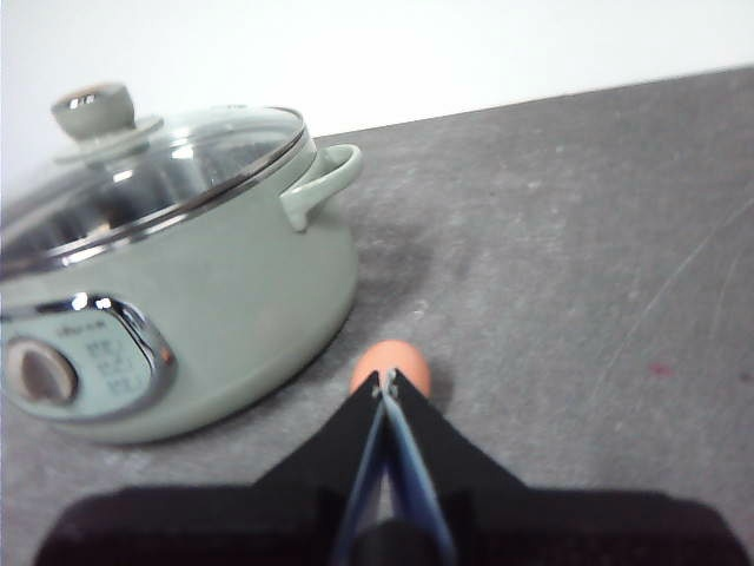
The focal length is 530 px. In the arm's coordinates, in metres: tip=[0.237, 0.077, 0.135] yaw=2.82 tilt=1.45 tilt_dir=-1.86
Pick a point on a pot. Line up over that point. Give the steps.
Pot: at (178, 320)
Where the gripper would land: below the image
Gap right in the image ≈ -0.119 m
Gap up in the image ≈ 0.129 m
Image right, in the arm's axes = (cos(yaw), sin(yaw)) = (cos(2.82), sin(2.82)) = (-0.949, 0.316)
Image up, in the arm's axes = (-sin(yaw), cos(yaw)) = (-0.316, -0.949)
Move = gap right × image right + gap up × image up = -0.119 × (-0.949, 0.316) + 0.129 × (-0.316, -0.949) = (0.072, -0.160) m
New position = tip + move = (0.237, 0.077) + (0.072, -0.160) = (0.309, -0.083) m
Distance to move = √(0.072² + (-0.160)²) = 0.175 m
Lined up before moving (within 0.02 m)? 0.175 ≥ 0.02, so no
